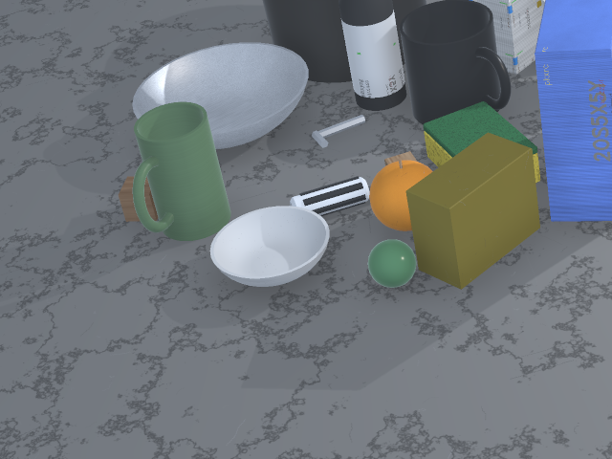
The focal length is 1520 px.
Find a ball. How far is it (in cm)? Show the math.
Pixel: (392, 263)
Edge pixels: (370, 252), (413, 274)
Apparent span = √((413 - 370)² + (274 - 252)²) = 48 px
True span ≈ 3.9 cm
Distance = focal length · true span / apparent span = 1520 · 3.9 / 48 = 123.5 cm
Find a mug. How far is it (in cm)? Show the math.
Pixel: (180, 173)
Edge pixels: (157, 107), (190, 240)
Apparent span = √((190 - 157)² + (240 - 107)²) = 137 px
True span ≈ 12.3 cm
Distance = focal length · true span / apparent span = 1520 · 12.3 / 137 = 136.5 cm
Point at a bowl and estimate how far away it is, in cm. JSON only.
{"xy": [230, 88], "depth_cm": 155.6}
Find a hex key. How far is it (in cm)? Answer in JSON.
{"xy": [337, 129], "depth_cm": 146.3}
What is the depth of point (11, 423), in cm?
119.8
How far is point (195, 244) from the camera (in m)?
1.356
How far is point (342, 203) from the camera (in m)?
1.346
